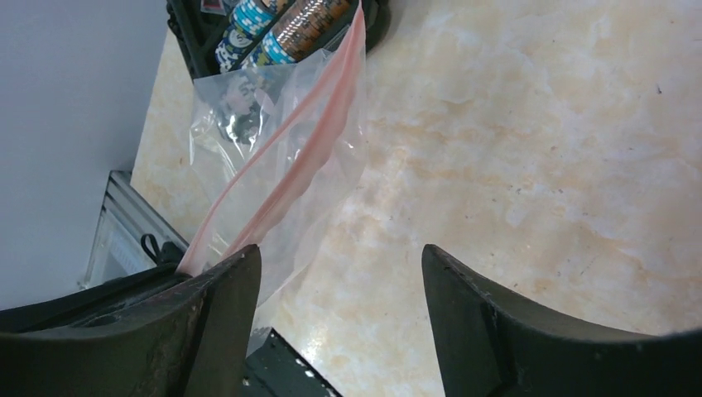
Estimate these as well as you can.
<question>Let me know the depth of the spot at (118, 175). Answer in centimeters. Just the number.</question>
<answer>62.2</answer>
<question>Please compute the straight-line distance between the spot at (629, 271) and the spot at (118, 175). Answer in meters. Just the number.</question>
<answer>0.715</answer>
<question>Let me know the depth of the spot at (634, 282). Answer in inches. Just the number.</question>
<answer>9.3</answer>
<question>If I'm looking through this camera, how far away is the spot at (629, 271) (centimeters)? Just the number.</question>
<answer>23.8</answer>
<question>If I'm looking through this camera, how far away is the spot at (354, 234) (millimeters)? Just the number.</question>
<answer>356</answer>
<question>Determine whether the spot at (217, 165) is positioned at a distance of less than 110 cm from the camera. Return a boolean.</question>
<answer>True</answer>
